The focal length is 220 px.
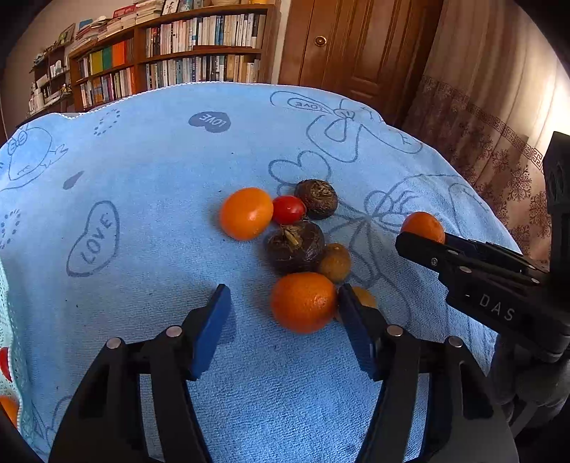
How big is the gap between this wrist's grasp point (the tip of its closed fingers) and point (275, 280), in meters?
0.02

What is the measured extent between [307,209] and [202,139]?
17.1 centimetres

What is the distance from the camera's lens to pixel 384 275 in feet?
0.53

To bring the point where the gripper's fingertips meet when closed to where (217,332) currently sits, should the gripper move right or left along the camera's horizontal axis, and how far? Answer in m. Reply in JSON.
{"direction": "left", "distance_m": 0.030}

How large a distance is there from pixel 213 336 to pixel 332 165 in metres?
0.23

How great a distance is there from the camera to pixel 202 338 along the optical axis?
0.242ft

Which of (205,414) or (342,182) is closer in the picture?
(205,414)

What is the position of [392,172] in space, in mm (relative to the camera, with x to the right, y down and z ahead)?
(150, -83, 267)

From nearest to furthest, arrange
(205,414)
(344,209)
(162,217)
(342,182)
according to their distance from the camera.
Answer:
(205,414), (162,217), (344,209), (342,182)

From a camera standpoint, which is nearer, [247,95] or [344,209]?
[344,209]

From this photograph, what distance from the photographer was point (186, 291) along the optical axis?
0.13 meters

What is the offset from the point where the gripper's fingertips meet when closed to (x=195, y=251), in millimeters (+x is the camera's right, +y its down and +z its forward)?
(-64, -22, 21)

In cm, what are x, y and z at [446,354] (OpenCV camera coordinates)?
(6.0, 4.5, 5.5)

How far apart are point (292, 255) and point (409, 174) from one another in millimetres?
249

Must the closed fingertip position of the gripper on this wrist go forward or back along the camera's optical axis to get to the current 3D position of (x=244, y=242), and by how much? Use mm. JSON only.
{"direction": "forward", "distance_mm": 34}

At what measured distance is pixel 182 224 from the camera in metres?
0.16

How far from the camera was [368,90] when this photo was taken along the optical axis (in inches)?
41.67

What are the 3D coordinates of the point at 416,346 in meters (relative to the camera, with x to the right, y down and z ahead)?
(0.049, 0.041, 0.061)

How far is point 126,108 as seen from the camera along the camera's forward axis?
0.28 metres

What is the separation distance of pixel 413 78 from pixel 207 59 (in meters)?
1.21

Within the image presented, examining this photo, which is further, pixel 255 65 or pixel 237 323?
pixel 255 65

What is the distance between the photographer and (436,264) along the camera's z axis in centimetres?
11.0

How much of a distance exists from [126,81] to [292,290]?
1.71 meters

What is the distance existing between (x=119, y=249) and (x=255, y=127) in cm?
23.5

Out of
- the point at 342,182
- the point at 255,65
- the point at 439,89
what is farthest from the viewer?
the point at 255,65

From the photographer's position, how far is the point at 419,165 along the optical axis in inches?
11.83

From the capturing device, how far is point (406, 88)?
0.97 m
